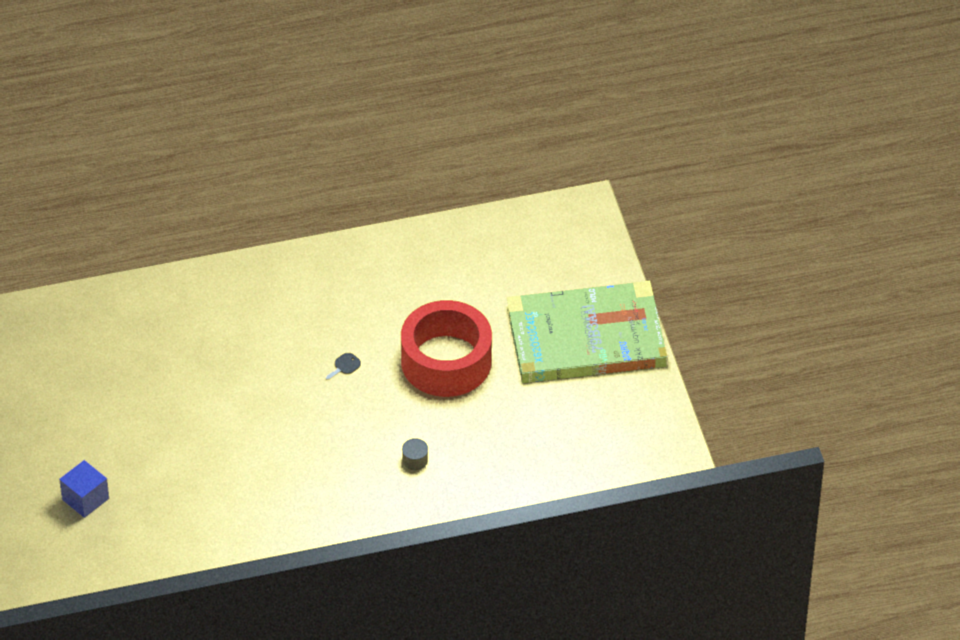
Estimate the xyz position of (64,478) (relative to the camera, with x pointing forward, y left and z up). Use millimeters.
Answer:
(4463, 465, -178)

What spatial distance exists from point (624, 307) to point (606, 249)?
109 millimetres

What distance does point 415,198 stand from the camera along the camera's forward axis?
18.842ft

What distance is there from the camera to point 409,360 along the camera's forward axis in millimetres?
4573

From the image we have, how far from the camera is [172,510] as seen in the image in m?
4.483

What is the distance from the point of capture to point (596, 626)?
4.180 m

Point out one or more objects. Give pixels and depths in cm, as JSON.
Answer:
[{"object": "cylinder", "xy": [415, 454], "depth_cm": 450.9}, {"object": "cube", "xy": [84, 488], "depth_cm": 445.4}]

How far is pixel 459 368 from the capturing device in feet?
14.944

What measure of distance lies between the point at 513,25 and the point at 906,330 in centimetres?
80.9

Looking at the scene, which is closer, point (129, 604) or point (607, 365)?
point (129, 604)

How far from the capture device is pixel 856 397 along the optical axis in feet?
18.066

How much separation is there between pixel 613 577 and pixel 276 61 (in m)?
1.962

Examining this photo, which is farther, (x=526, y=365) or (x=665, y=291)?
(x=665, y=291)

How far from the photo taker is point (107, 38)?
234.19 inches

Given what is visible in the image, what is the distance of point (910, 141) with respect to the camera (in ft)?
19.086

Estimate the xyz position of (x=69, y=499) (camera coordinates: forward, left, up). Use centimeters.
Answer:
(447.5, 46.1, -20.2)

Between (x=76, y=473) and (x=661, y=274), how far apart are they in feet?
4.592

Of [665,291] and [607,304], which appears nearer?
[607,304]
